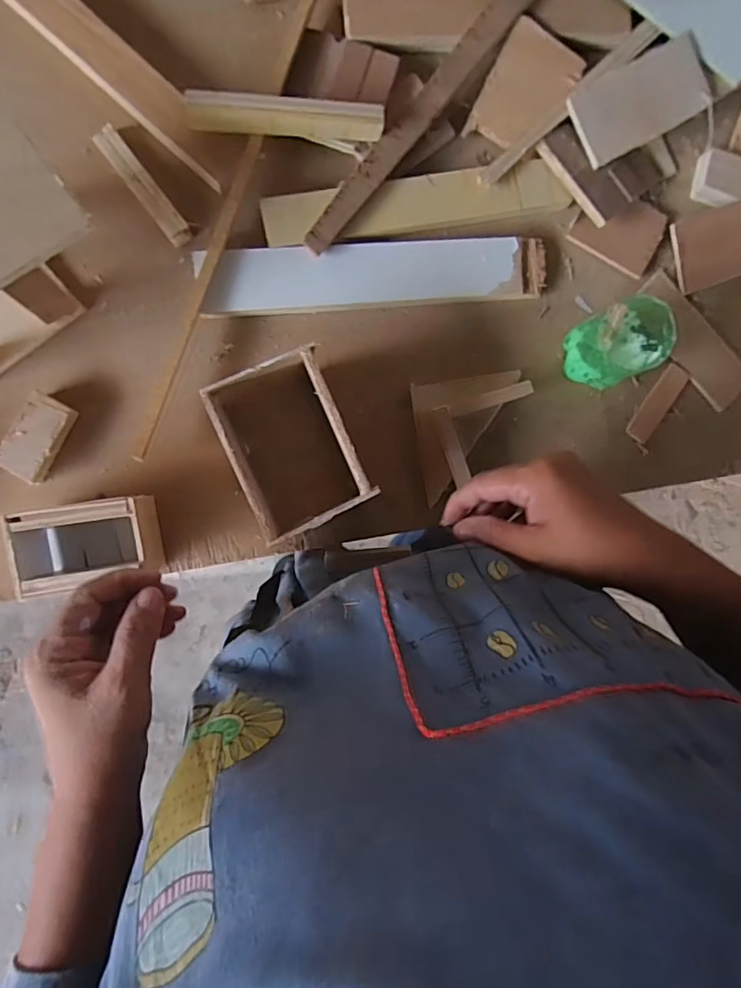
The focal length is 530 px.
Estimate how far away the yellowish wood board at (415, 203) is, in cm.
42.8
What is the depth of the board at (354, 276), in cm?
42.8
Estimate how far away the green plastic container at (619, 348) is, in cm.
42.5
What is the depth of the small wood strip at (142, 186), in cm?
40.8
